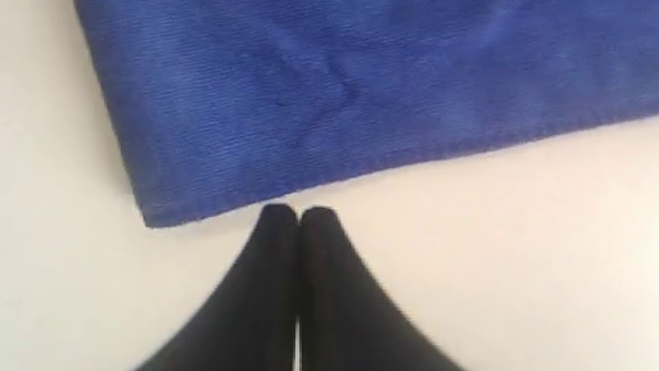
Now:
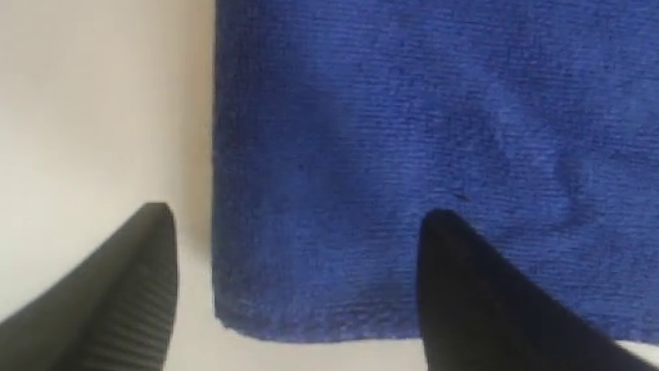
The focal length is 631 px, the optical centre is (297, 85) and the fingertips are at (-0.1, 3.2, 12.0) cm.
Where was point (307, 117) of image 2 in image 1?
[160, 80]
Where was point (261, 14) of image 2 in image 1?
[108, 25]
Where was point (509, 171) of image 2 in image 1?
[299, 77]
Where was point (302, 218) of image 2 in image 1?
[175, 142]
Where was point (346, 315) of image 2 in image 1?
[223, 195]
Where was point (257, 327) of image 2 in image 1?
[169, 219]
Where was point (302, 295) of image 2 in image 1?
[190, 190]
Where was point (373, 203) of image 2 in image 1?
[223, 123]
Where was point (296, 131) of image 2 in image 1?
[155, 90]
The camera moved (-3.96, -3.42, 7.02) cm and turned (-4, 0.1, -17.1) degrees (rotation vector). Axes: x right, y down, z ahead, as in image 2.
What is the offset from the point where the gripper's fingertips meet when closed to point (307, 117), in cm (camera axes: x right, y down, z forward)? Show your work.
Match in image 1: (160, 80)
Lens distortion: small
Corrected for the turn = (160, 80) rotated by (4, -0.1, 17.1) degrees = (172, -4)
Shift in x = 172 - 307 = -135 px
Pixels from centre = 172 - 297 = -125 px
Depth = (focal length * move right - pixels from centre * move ahead) / shift = (631 * (-3.96) - (-125) * 7.02) / (-135) = (-2498.76 - (-877.5)) / (-135) = -1621.26 / (-135) = 12.0 cm
Right of the camera = (x - centre x) * depth / focal length = (307 - 297) * 12.0 / 631 = 0.2 cm
Down from the camera = (y - centre y) * depth / focal length = (117 - 85) * 12.0 / 631 = 0.6 cm
From the fingertips = (right, down, depth) - fingertips = (0.2, 0.6, 12.0) - (-0.1, 3.2, 12.0) = (0.3, -2.6, 0.0) cm
If I closed now, would that point be between the fingertips? no
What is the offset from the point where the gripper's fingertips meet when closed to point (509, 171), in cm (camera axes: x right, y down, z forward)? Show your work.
Match in image 1: (299, 77)
Lens distortion: small
Corrected for the turn = (299, 77) rotated by (4, -0.1, 17.1) degrees = (307, 34)
Shift in x = 307 - 509 = -202 px
Pixels from centre = 307 - 297 = 10 px
Depth = (focal length * move right - pixels from centre * move ahead) / shift = (631 * (-3.96) - 10 * 7.02) / (-202) = (-2498.76 - 70.2) / (-202) = -2568.96 / (-202) = 12.7 cm
Right of the camera = (x - centre x) * depth / focal length = (509 - 297) * 12.7 / 631 = 4.3 cm
Down from the camera = (y - centre y) * depth / focal length = (171 - 85) * 12.7 / 631 = 1.7 cm
From the fingertips = (right, down, depth) - fingertips = (4.3, 1.7, 12.7) - (-0.1, 3.2, 12.0) = (4.4, -1.5, 0.7) cm
If I closed now, would that point be between the fingertips? maybe
